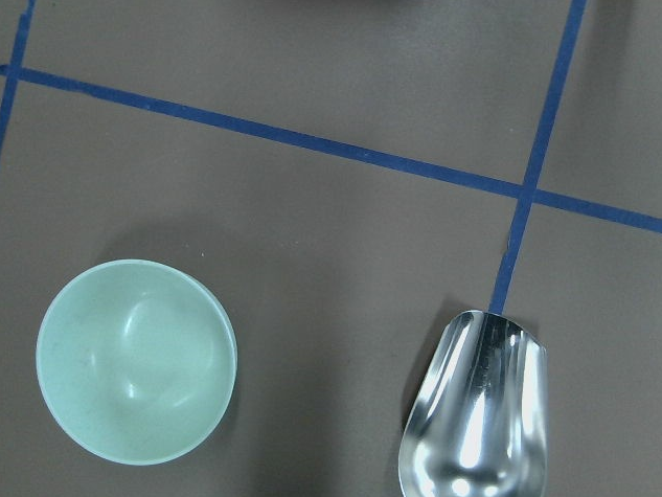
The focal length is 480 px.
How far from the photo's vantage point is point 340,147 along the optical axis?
35.6 cm

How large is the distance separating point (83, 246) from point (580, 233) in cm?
37.2

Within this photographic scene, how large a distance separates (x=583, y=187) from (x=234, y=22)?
0.281m

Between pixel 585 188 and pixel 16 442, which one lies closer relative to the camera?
pixel 585 188

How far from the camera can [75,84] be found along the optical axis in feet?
1.223

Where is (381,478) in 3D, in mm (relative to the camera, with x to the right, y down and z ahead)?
(37, 172, 361)

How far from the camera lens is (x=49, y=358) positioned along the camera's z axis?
0.327 metres

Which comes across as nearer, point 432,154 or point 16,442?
point 432,154

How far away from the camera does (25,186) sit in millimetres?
378

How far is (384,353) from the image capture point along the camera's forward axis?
1.175 feet

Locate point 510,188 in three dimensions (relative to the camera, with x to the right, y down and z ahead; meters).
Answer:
(0.129, -0.043, 0.347)

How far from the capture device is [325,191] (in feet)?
1.176

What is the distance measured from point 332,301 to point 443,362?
3.56 inches

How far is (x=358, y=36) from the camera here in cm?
35.3

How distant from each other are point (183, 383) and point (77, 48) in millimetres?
269

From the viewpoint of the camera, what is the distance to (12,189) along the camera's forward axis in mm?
379

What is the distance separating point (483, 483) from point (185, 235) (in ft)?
0.908

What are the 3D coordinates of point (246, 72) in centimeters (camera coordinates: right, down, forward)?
(-6.3, -13.1, 36.0)

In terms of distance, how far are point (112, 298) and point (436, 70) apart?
28.5 cm

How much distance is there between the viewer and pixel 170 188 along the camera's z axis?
36.9 cm
